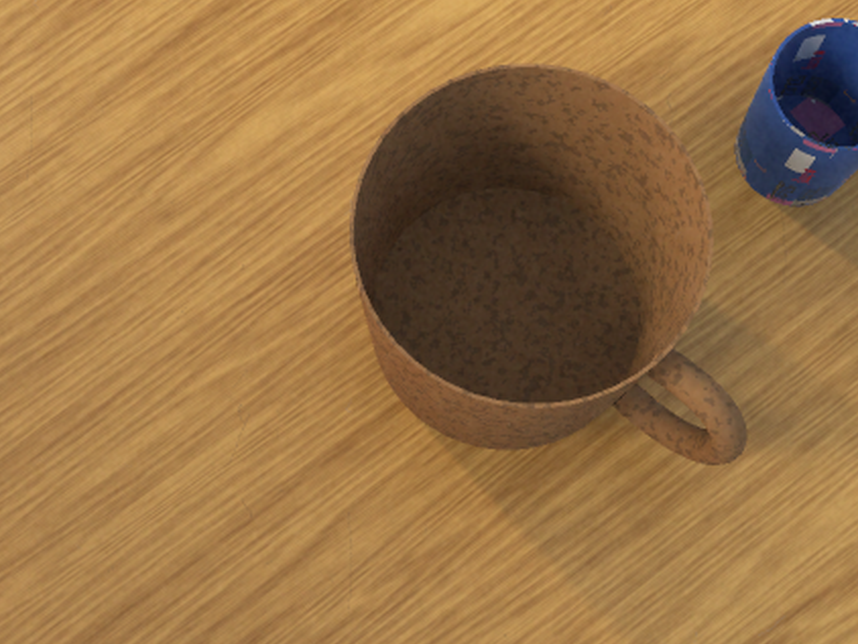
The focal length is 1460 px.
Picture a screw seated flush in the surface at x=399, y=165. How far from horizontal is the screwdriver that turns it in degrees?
4

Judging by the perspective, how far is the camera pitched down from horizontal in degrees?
73

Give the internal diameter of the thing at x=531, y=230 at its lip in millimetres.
93

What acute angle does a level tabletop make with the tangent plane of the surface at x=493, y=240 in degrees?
0

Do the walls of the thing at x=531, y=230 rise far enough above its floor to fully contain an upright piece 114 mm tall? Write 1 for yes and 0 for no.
0

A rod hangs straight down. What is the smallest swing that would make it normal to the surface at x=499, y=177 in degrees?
85

